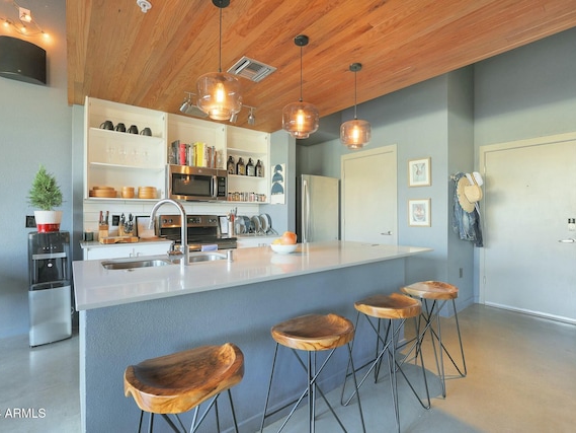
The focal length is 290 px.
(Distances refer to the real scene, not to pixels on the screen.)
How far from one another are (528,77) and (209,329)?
4.53 meters

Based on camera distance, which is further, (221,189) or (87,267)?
(221,189)

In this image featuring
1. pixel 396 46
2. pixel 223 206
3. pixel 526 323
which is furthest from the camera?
pixel 223 206

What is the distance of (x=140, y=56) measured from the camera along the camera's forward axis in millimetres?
2319

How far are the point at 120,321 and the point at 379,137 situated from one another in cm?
393

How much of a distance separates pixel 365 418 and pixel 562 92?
13.3 ft

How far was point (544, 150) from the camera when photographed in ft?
11.1

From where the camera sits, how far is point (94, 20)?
1.89 meters

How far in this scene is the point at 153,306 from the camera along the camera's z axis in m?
1.38

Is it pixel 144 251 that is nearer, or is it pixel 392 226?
pixel 144 251

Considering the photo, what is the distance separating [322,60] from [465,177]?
241 centimetres

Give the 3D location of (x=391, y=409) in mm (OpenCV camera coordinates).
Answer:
(651, 1209, 1829)

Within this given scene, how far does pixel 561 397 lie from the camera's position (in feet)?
6.32

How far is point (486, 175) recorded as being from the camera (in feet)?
12.6

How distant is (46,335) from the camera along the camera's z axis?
9.27 ft

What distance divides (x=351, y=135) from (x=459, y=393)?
2.16m

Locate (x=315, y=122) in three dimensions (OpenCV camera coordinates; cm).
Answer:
(23, -78, 244)

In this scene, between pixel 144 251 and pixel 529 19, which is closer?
pixel 529 19

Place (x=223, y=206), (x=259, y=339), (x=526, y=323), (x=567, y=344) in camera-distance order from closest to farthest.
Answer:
(x=259, y=339) → (x=567, y=344) → (x=526, y=323) → (x=223, y=206)

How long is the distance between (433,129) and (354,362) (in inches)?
114

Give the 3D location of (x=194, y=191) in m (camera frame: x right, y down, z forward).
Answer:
(-1.14, -0.31, 3.66)

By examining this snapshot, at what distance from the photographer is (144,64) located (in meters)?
2.45

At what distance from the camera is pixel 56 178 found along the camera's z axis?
3.31m
